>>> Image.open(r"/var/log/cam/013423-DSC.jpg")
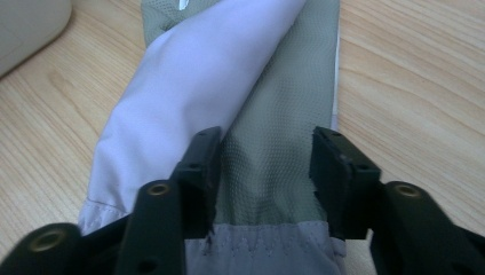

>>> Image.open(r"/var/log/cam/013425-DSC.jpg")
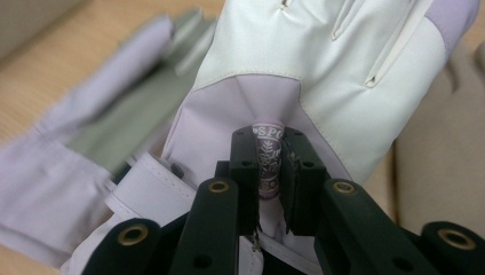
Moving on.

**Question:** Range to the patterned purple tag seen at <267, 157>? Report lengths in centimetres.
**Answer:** 9.6cm

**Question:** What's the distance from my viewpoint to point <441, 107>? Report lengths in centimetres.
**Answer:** 17.2cm

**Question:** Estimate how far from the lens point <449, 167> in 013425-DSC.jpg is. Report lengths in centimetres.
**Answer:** 15.4cm

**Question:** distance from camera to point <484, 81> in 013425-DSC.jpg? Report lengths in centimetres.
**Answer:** 17.8cm

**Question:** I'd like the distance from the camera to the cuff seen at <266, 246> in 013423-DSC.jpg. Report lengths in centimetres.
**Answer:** 8.3cm

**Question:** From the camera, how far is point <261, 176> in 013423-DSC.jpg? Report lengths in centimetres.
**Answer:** 9.4cm

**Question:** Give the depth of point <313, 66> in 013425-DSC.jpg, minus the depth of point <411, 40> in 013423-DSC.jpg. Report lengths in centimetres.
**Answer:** -4.7cm

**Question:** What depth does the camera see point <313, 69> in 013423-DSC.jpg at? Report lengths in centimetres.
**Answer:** 12.1cm

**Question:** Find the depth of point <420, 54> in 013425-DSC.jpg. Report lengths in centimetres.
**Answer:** 11.5cm

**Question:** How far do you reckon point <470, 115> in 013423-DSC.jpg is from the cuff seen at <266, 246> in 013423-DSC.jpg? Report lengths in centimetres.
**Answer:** 12.7cm

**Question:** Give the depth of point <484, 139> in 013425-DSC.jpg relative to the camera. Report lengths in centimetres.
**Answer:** 15.8cm

